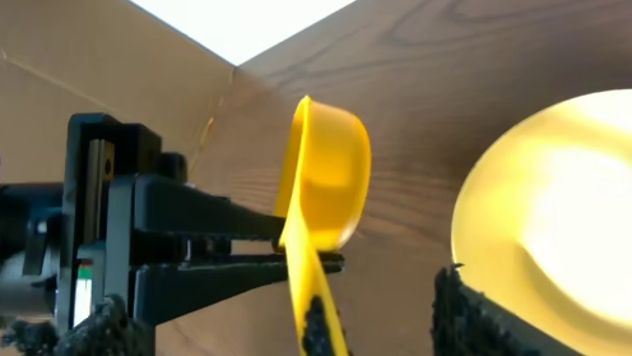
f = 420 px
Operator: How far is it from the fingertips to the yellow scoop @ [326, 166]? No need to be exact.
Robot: 7 centimeters, roughly.
